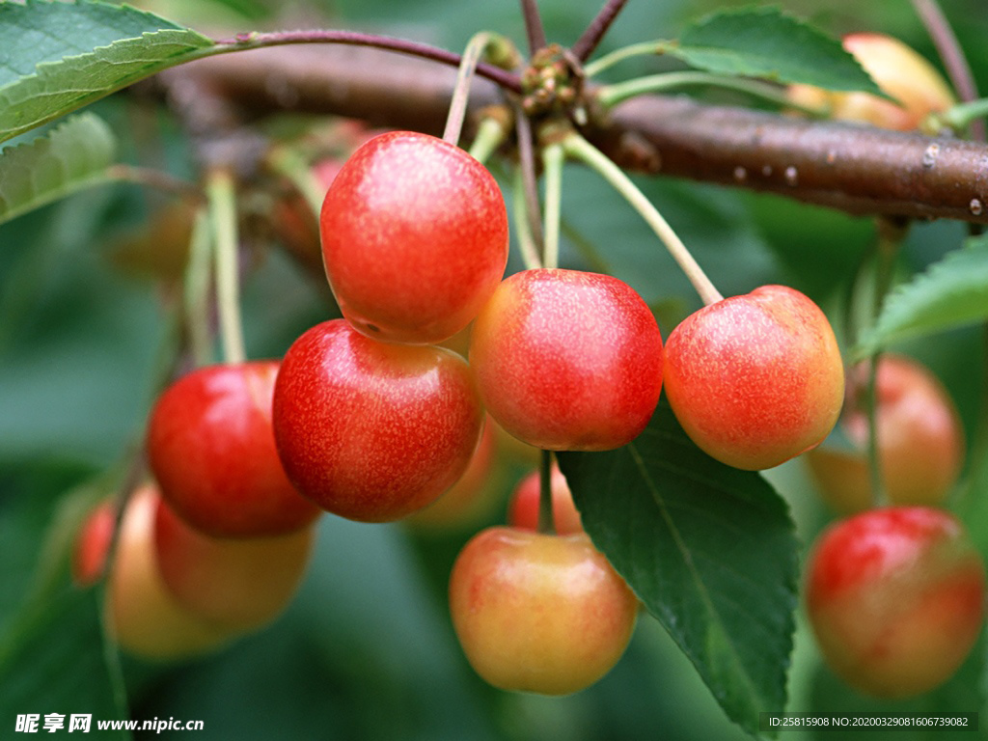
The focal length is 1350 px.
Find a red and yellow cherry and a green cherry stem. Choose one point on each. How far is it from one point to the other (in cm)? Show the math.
Red and yellow cherry: pixel (413, 238), depth ≈ 13.2 cm
Green cherry stem: pixel (694, 81), depth ≈ 18.1 cm
Difference across the image ≈ 4.3 cm
Depth difference = 18.1 − 13.2 = 4.9 cm
Total distance = √(difference across the image² + depth difference²) = √(4.3² + 4.9²) = 6.5 cm
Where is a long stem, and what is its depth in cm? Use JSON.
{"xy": [363, 41], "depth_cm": 15.3}
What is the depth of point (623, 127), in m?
0.184
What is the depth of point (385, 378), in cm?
14.3
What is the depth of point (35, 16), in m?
0.149
